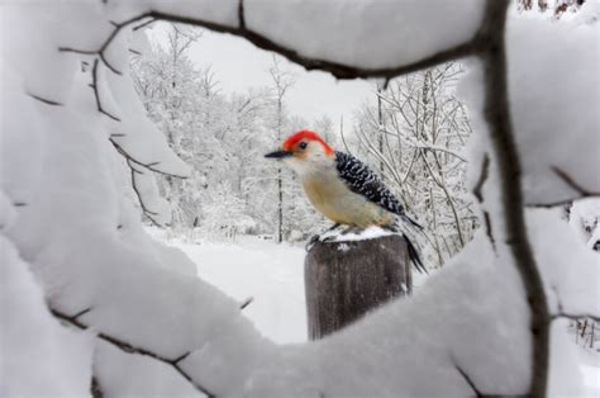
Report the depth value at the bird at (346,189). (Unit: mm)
696

